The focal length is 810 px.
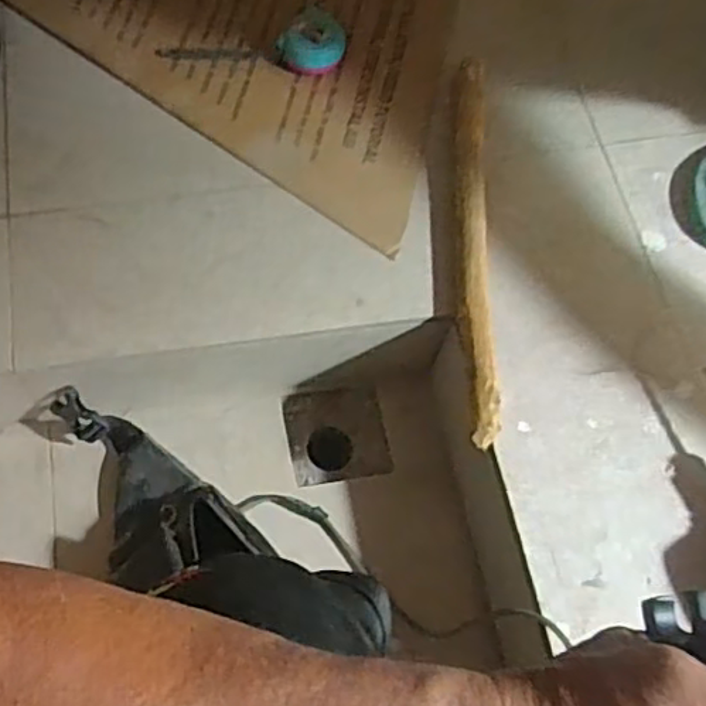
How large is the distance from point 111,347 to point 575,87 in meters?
0.568

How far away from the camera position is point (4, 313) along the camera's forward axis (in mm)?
712

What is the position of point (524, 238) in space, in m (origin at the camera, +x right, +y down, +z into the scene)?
(0.159, -0.107, 0.804)

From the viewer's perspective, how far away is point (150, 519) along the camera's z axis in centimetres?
72.4

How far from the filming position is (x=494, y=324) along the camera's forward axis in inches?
29.31

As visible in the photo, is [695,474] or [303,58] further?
[303,58]

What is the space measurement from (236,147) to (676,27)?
489mm

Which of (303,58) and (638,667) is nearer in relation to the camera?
(638,667)

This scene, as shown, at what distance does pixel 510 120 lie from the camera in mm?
852

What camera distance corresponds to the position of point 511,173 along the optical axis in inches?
32.47

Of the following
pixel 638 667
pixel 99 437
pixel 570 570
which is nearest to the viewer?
pixel 638 667

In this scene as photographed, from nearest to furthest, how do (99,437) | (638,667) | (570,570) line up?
1. (638,667)
2. (570,570)
3. (99,437)

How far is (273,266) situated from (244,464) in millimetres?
199

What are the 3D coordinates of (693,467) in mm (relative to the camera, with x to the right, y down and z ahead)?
(281, 98, 706)

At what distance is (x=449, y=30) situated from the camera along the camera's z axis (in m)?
0.926

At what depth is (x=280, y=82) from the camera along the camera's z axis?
865 millimetres

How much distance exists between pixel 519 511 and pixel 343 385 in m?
0.254

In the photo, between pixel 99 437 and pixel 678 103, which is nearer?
pixel 99 437

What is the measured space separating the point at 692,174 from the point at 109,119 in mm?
582

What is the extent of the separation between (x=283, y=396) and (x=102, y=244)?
236 mm

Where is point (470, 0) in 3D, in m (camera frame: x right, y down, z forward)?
(0.124, -0.388, 0.945)

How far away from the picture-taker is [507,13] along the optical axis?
94.8 centimetres

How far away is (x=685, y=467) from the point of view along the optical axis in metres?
0.706
